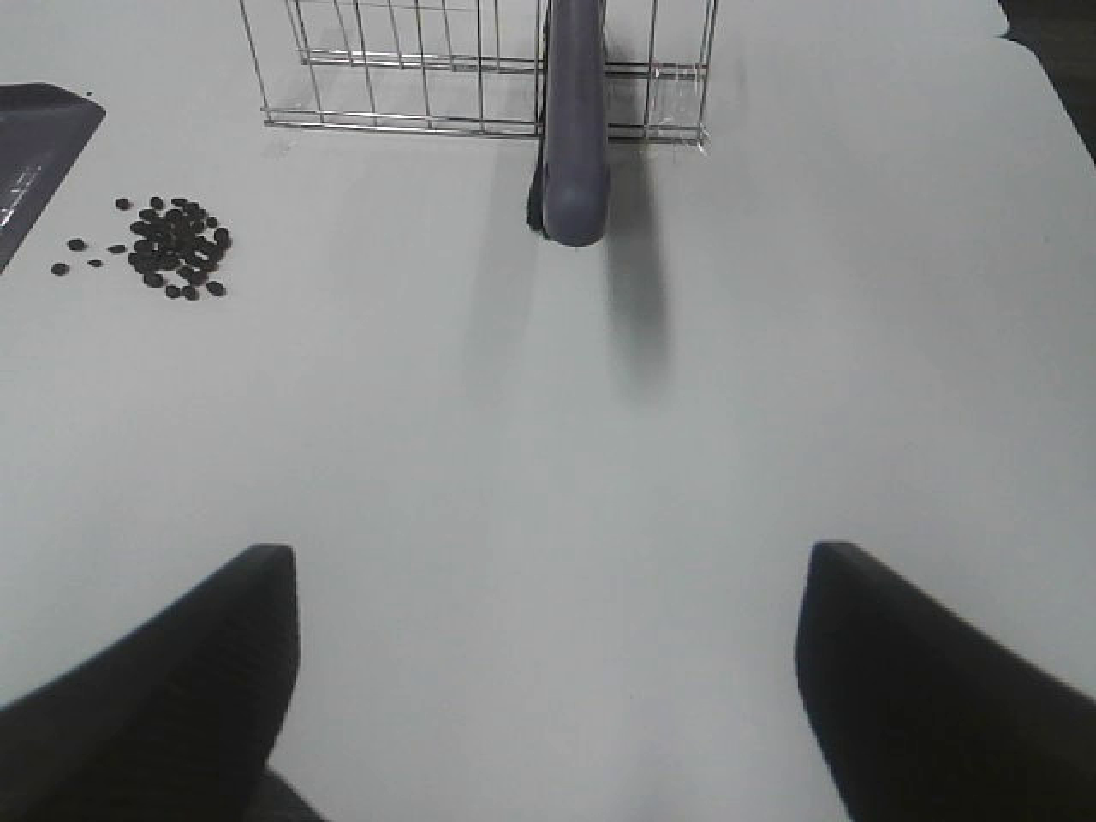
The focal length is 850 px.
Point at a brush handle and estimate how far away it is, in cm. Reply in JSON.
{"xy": [576, 122], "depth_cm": 35.5}
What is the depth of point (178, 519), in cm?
39.5
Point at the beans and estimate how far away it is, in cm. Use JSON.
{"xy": [163, 245], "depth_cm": 50.9}
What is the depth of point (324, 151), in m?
0.570
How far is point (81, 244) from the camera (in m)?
0.508
